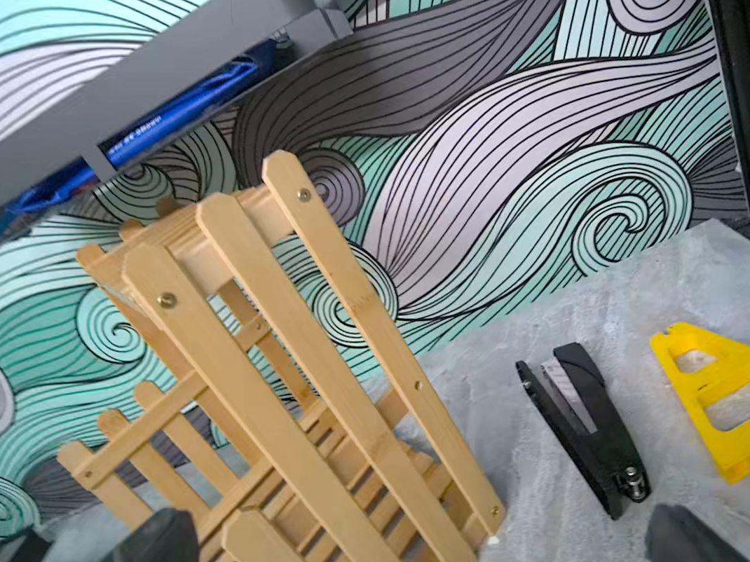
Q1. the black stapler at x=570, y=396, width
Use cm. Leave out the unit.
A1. 4.6

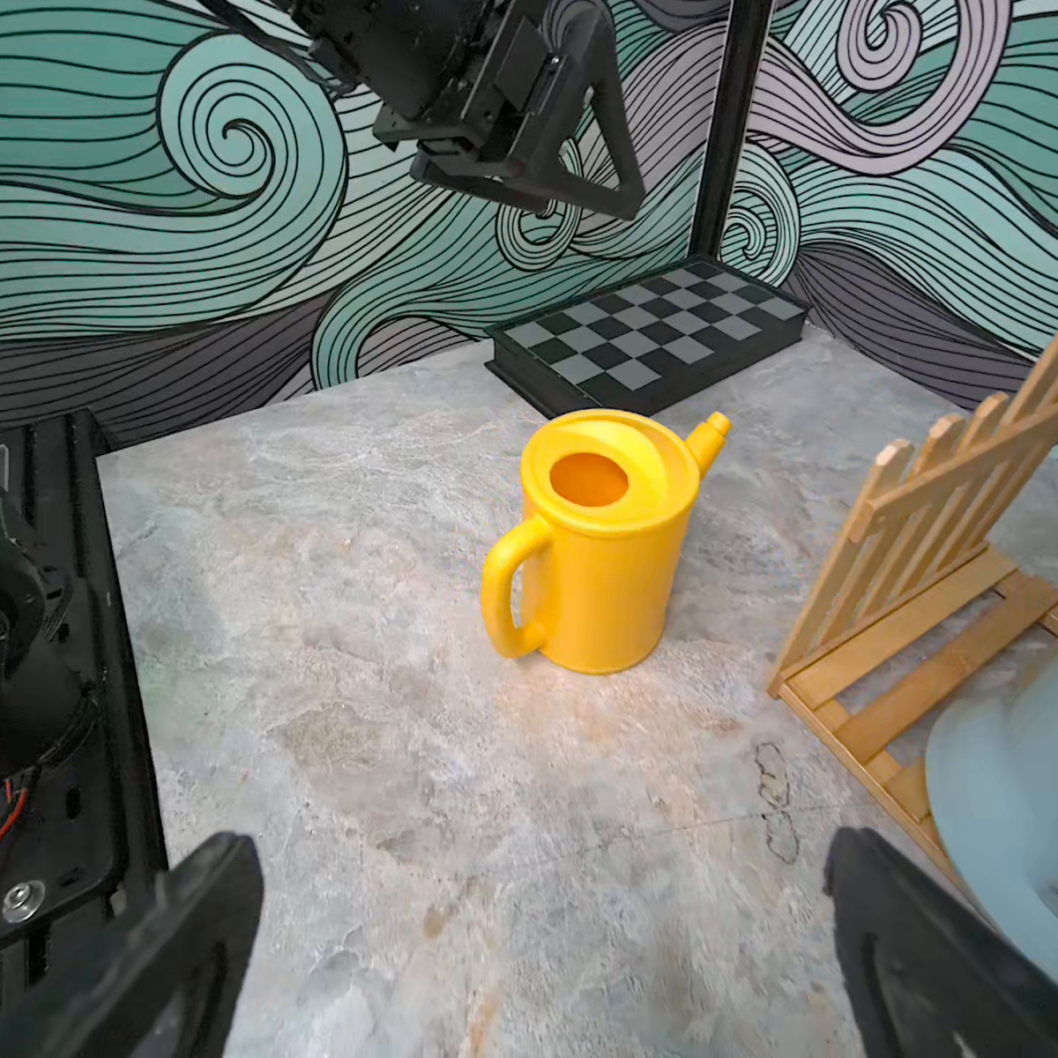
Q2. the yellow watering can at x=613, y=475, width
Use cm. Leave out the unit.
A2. 8.6

